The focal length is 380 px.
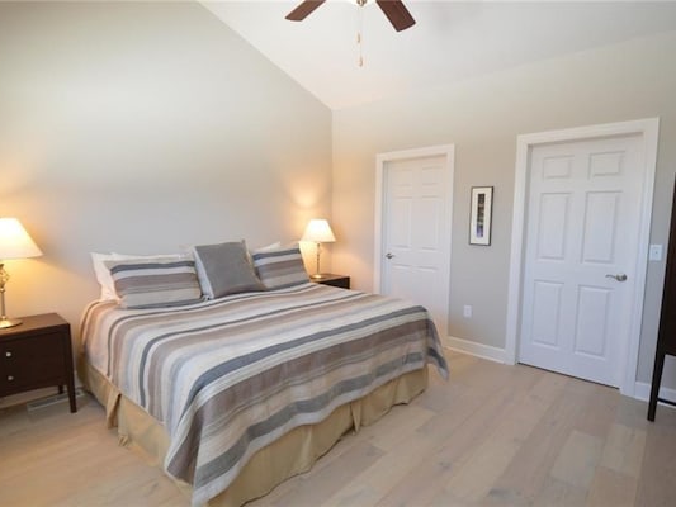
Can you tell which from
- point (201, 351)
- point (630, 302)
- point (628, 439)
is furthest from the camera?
point (630, 302)

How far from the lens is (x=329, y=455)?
203 centimetres

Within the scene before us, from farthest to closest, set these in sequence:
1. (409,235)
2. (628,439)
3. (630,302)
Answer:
(409,235)
(630,302)
(628,439)

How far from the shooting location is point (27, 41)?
2.39m

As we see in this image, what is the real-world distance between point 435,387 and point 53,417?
100 inches

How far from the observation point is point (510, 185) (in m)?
3.22

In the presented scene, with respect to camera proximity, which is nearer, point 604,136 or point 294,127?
point 604,136

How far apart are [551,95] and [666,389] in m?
2.25

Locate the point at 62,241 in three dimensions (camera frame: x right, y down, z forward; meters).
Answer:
(-1.92, -0.08, 2.63)

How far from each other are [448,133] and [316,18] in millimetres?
1498

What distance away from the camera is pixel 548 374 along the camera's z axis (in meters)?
3.15

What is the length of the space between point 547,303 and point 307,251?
2449 millimetres

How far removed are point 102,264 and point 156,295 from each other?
20.0 inches

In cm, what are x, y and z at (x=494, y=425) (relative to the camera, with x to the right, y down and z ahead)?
(95, 105, 236)

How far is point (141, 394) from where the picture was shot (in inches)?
73.8

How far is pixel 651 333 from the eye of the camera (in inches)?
106

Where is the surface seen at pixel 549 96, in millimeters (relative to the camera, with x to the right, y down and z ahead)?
(1628, -1205, 2980)

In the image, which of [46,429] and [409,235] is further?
[409,235]

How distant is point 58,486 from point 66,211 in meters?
1.74

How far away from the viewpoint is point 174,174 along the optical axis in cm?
316

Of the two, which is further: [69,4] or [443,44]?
[443,44]

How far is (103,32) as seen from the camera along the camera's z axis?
2700 mm

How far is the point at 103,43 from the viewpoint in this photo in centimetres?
271
